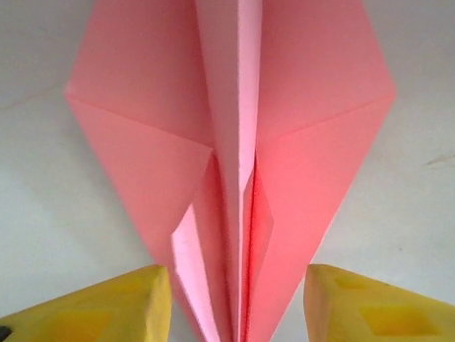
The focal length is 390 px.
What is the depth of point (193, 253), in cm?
13.1
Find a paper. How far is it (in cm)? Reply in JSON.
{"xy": [231, 91], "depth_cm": 13.7}
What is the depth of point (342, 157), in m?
0.16
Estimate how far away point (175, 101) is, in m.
0.15
